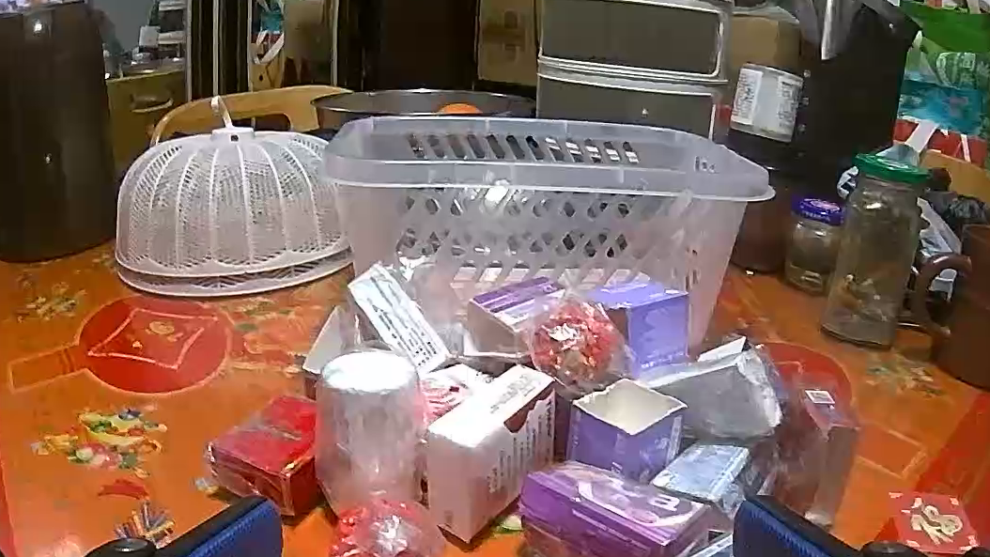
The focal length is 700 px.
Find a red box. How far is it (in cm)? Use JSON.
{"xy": [263, 452], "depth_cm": 30.7}
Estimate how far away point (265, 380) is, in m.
0.419
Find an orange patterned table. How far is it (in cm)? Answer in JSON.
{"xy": [66, 428], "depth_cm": 34.9}
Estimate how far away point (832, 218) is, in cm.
57.5
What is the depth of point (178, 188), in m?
0.504
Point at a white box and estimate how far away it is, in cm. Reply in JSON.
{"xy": [488, 452], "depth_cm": 28.7}
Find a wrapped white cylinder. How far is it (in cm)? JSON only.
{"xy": [366, 428], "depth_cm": 27.7}
